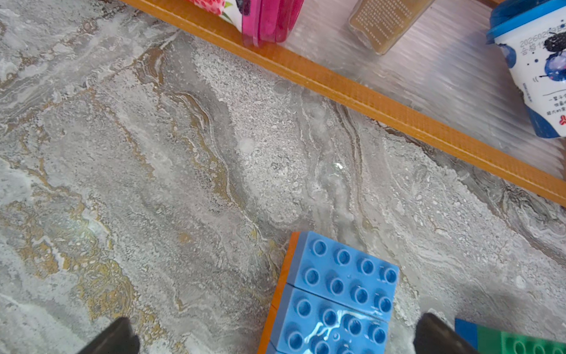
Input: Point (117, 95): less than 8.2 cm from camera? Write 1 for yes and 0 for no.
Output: 0
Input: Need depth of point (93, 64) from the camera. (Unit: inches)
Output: 7.9
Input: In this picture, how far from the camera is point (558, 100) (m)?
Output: 0.236
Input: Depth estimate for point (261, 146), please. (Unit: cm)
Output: 22.0
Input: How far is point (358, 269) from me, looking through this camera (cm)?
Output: 17.9
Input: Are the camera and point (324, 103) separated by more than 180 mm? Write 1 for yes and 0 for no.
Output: 1
